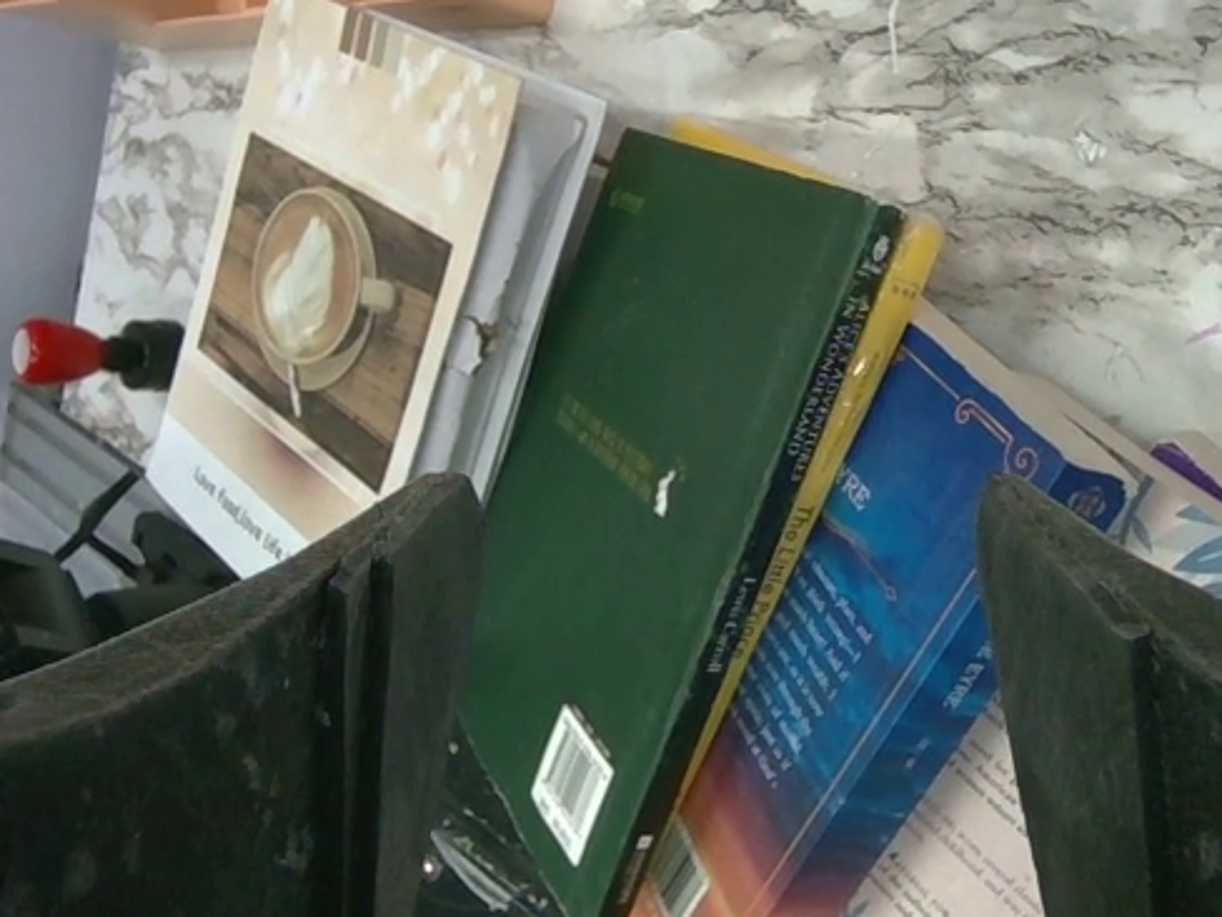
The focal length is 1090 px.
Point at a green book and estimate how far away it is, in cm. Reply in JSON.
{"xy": [714, 301], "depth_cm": 32.0}
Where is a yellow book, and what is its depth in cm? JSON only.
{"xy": [915, 259], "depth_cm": 28.8}
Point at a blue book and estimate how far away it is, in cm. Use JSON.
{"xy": [862, 697], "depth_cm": 27.6}
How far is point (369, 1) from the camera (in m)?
0.453
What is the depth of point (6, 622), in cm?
45.8
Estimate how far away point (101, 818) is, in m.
0.065
